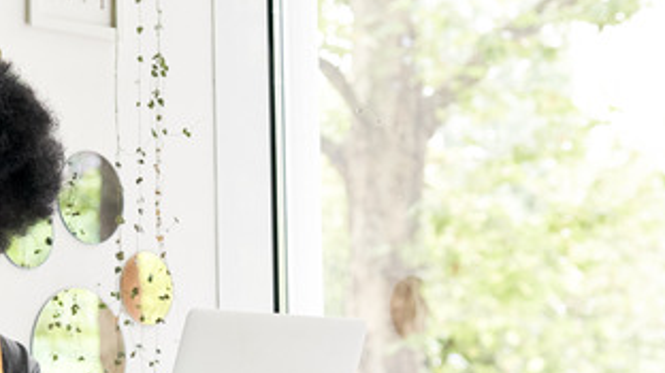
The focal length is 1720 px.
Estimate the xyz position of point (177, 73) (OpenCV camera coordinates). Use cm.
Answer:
(-34, -25, 381)

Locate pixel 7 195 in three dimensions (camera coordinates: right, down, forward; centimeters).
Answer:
(-51, 1, 271)

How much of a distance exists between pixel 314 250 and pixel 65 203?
906mm

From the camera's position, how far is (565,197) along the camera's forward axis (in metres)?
4.41

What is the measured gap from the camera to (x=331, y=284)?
14.3ft

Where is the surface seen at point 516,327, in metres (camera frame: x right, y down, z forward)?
(0.47, 0.36, 4.42)

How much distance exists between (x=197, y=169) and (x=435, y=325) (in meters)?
0.93

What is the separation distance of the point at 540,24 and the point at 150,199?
1224 millimetres

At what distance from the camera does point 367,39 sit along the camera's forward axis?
14.7ft

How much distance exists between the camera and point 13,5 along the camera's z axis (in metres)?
3.48

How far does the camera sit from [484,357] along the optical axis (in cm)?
436

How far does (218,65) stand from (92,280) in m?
0.64

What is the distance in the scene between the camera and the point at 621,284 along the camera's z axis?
4228mm

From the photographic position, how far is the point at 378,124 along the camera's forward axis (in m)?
4.48

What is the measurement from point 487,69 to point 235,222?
0.95m

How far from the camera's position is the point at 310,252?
13.9 ft

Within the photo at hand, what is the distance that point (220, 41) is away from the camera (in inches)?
154

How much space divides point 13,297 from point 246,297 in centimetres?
67
